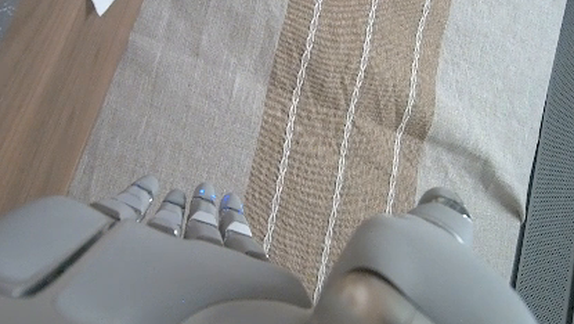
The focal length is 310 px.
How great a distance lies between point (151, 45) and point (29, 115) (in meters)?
0.248

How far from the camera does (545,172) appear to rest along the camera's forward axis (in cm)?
135.1

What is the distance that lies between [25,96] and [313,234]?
42.8 centimetres

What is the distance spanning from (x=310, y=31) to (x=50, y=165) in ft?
1.461

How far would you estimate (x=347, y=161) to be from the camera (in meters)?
0.568

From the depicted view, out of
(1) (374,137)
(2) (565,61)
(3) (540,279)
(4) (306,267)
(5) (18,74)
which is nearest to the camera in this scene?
(5) (18,74)

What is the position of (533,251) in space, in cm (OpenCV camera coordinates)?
(94.7, 32.2, 129.0)

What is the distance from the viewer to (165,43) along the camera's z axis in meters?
0.482

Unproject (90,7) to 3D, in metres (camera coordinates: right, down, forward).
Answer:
(-0.212, -0.153, 0.313)

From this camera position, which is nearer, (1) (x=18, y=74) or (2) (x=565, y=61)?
(1) (x=18, y=74)

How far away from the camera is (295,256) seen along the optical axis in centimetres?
51.9

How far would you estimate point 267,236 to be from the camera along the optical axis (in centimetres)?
50.6

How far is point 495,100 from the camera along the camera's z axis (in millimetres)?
682

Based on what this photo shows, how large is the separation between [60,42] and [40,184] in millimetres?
153

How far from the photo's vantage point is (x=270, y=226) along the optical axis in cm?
50.9

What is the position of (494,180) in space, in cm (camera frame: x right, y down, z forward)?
(40.8, 3.5, 65.6)

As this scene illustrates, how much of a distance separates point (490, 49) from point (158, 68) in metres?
0.664

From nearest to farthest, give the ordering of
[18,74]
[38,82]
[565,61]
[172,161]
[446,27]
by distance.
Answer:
[18,74], [38,82], [172,161], [446,27], [565,61]

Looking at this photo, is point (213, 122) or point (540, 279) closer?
point (213, 122)

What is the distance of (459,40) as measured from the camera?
66.5 cm

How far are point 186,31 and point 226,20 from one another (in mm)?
70

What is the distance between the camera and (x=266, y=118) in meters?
0.526

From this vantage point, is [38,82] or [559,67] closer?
[38,82]
